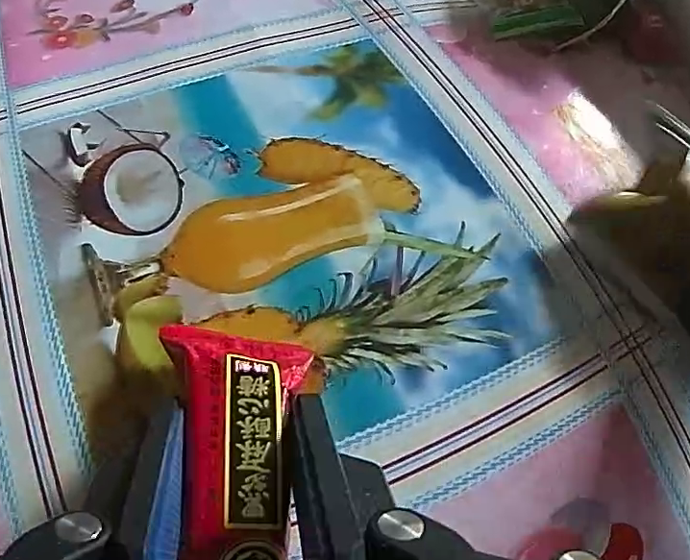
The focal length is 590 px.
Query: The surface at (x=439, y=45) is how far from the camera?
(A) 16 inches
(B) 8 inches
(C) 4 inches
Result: (B) 8 inches
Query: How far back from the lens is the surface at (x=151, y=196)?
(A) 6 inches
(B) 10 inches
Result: (A) 6 inches
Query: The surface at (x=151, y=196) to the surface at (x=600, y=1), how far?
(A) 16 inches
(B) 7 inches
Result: (B) 7 inches
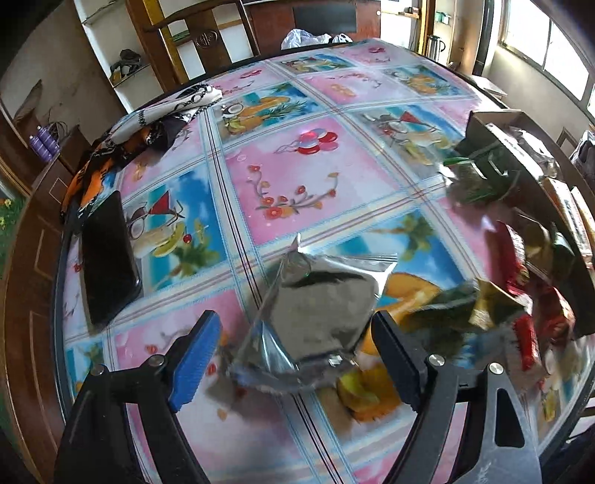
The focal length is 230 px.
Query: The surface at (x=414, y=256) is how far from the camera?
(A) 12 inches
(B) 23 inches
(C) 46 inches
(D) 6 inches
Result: (D) 6 inches
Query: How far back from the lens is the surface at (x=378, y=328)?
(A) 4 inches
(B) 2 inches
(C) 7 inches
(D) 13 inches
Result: (A) 4 inches
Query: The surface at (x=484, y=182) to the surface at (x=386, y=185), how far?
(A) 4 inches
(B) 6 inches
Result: (A) 4 inches
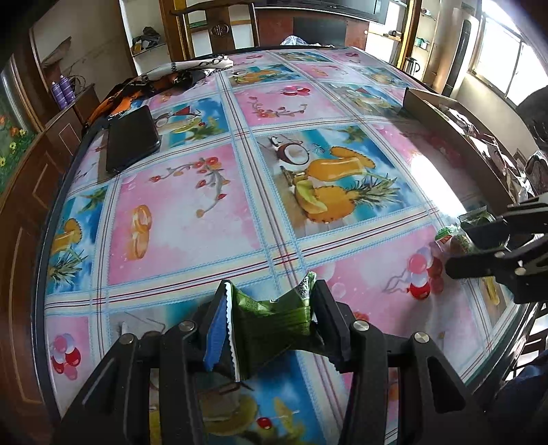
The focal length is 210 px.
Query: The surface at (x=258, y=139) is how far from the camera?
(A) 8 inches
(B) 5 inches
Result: (A) 8 inches
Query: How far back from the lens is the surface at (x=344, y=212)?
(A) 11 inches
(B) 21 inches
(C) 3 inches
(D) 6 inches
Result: (D) 6 inches
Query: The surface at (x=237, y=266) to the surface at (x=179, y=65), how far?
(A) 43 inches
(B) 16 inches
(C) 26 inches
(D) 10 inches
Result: (B) 16 inches
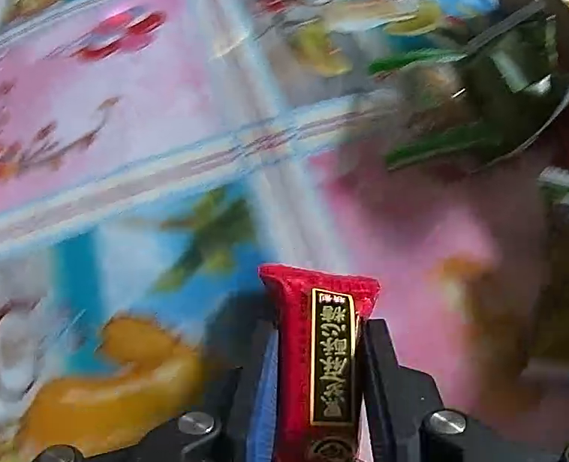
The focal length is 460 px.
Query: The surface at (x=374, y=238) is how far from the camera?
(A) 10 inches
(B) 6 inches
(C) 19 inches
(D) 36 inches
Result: (B) 6 inches
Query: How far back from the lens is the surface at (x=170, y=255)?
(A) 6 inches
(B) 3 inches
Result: (A) 6 inches
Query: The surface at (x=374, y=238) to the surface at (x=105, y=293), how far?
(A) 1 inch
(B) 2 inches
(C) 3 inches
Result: (C) 3 inches
